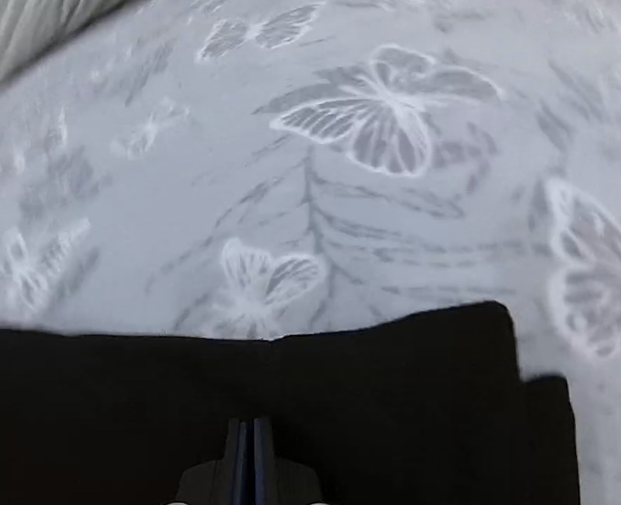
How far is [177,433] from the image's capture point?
13.0cm

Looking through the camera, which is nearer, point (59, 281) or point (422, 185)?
point (422, 185)

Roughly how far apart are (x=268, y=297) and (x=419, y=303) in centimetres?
6.4

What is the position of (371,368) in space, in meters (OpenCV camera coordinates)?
(0.019, 0.034, 0.126)

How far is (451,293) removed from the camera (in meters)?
0.162

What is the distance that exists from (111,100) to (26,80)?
0.472 m

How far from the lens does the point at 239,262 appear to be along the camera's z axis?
20.0 cm

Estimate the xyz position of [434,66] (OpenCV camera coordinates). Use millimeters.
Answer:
(84, -125, 260)

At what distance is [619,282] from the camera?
14.3cm

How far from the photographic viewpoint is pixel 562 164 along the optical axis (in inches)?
7.27

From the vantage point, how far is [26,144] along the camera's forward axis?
417 millimetres

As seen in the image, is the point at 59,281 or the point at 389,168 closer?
the point at 389,168

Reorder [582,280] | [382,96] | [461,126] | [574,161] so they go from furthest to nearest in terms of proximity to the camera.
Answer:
[382,96]
[461,126]
[574,161]
[582,280]

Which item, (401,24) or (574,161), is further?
(401,24)

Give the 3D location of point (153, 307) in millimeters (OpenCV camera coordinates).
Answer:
(-77, 26, 200)

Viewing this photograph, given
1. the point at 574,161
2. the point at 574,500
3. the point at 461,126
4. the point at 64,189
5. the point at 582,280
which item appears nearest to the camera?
the point at 574,500

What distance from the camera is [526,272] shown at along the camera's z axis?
158mm

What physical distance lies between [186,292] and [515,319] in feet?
0.479

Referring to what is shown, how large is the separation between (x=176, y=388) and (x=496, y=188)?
0.530 ft

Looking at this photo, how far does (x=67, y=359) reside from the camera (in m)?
0.167

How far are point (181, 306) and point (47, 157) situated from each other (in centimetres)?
28.9

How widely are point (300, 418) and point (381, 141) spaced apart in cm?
15.5

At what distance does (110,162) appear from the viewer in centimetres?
30.5
